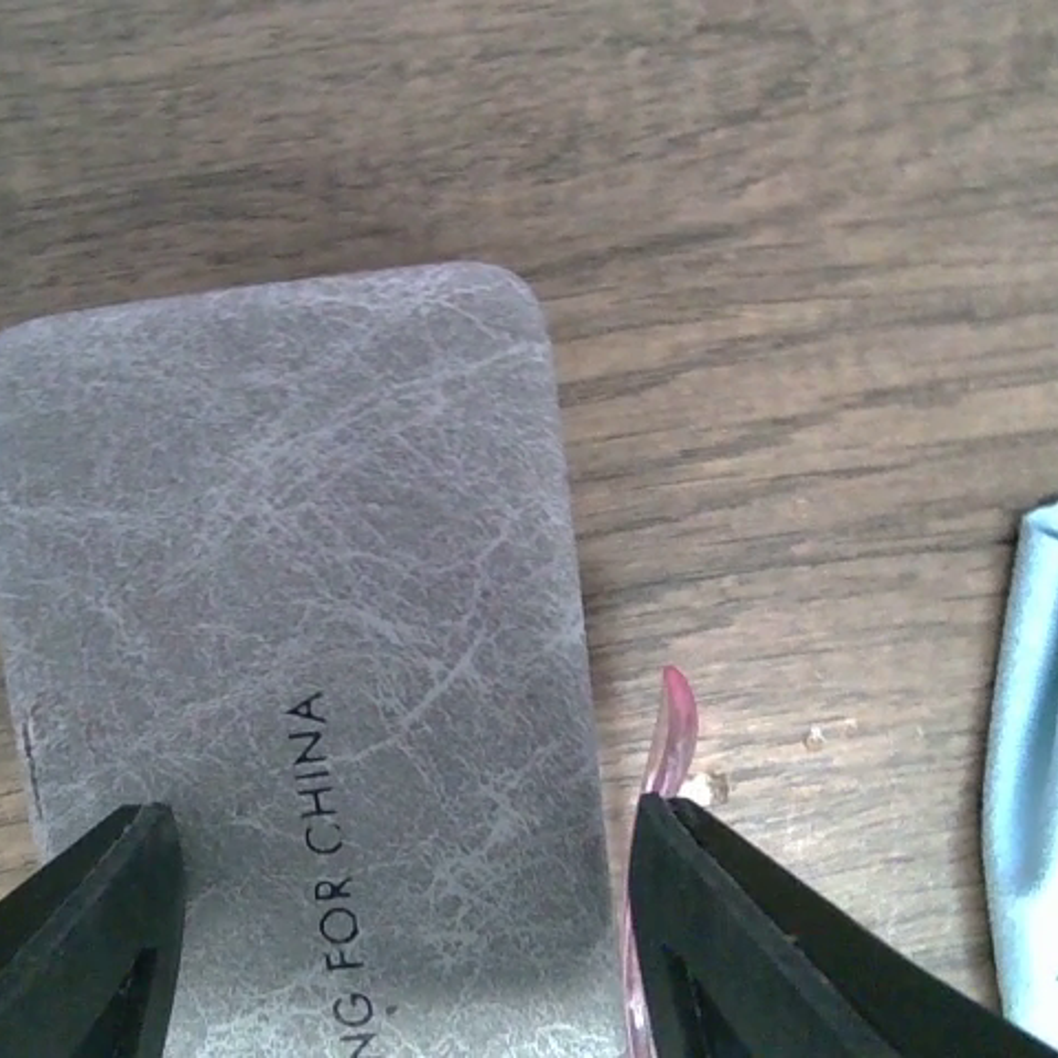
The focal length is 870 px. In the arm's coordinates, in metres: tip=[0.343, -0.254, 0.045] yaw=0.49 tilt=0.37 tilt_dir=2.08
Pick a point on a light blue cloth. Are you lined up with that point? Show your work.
Light blue cloth: pixel (1043, 748)
Spot straight below the gripper: (409, 845)
Error right in the image ≈ 0.093 m
Error up in the image ≈ 0.000 m
Image right, in the arm's axes = (cos(yaw), sin(yaw)) = (cos(0.49), sin(0.49)) = (0.882, 0.471)
Image up, in the arm's axes = (-sin(yaw), cos(yaw)) = (-0.471, 0.882)
Move = error right * image right + error up * image up = 0.093 * (0.882, 0.471) + 0.000 * (-0.471, 0.882) = (0.082, 0.044) m
Target = tip + move = (0.343, -0.254) + (0.082, 0.044) = (0.425, -0.210) m
Length of the move = sqrt(0.082^2 + 0.044^2) = 0.093 m
Lined up (within 0.02 m)? 0.093 >= 0.02, so no
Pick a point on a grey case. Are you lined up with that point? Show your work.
Grey case: pixel (278, 541)
Spot straight below the gripper: (409, 845)
Error right in the image ≈ -0.014 m
Error up in the image ≈ 0.033 m
Image right, in the arm's axes = (cos(yaw), sin(yaw)) = (cos(0.49), sin(0.49)) = (0.882, 0.471)
Image up, in the arm's axes = (-sin(yaw), cos(yaw)) = (-0.471, 0.882)
Move = error right * image right + error up * image up = -0.014 * (0.882, 0.471) + 0.033 * (-0.471, 0.882) = (-0.028, 0.023) m
Target = tip + move = (0.343, -0.254) + (-0.028, 0.023) = (0.315, -0.231) m
Length of the move = sqrt((-0.028)^2 + 0.023^2) = 0.036 m
Lined up (within 0.02 m)? 0.036 >= 0.02, so no
